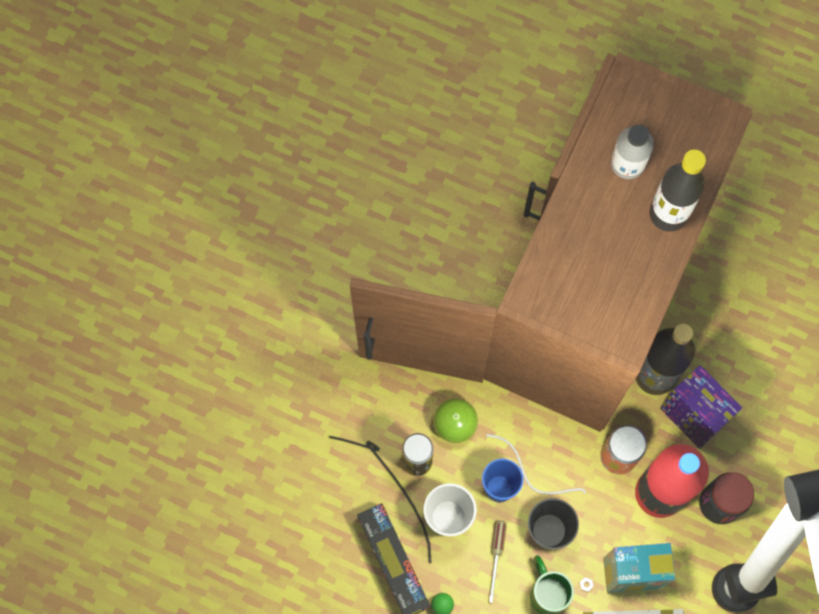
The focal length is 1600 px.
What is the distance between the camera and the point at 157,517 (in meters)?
2.786

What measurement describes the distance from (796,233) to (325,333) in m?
0.877

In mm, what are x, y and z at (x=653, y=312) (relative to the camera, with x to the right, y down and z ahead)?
(365, 9, 2402)

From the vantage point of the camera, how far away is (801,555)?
2.767 m

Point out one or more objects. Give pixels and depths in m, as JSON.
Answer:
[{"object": "mug", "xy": [550, 590], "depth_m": 2.748}, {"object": "bottle", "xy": [666, 360], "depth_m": 2.642}]

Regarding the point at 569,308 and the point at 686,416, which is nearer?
the point at 569,308

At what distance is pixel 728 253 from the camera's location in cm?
291.0

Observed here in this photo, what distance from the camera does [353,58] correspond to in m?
3.012

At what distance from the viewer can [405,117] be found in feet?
9.781

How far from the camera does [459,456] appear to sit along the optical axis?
9.231 ft

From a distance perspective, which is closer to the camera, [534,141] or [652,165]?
[652,165]

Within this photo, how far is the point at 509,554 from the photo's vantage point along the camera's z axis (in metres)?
2.769

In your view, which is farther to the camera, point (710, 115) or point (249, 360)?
point (249, 360)

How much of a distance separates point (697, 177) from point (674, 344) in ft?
1.368

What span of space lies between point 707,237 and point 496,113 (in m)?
0.453

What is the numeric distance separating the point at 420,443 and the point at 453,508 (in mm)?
169

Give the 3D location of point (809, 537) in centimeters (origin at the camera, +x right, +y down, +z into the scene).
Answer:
(53.2, 30.7, 213.0)

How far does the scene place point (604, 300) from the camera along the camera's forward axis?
2.407m
